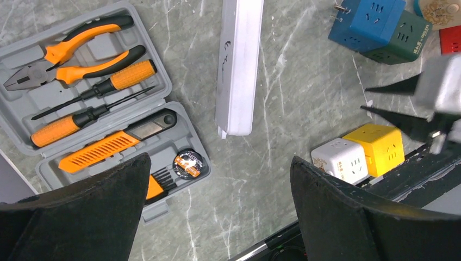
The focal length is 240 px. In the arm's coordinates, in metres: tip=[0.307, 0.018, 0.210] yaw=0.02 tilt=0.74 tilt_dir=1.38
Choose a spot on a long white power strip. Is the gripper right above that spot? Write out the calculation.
Long white power strip: pixel (242, 11)
Going straight down, the gripper lands at: (200, 120)
Gap right in the picture ≈ 0.041 m
Gap up in the picture ≈ 0.127 m
Picture right, in the arm's axes = (cos(yaw), sin(yaw)) = (cos(0.02), sin(0.02)) = (1.000, 0.020)
Picture up, in the arm's axes = (-sin(yaw), cos(yaw)) = (-0.020, 1.000)
Move = gap right · picture right + gap up · picture up = 0.041 · (1.000, 0.020) + 0.127 · (-0.020, 1.000) = (0.038, 0.128) m
Target = tip + move = (0.307, 0.018) + (0.038, 0.128) = (0.345, 0.146) m
Length of the move = √(0.038² + 0.128²) = 0.134 m
Lined up (within 0.02 m)? 0.134 ≥ 0.02, so no
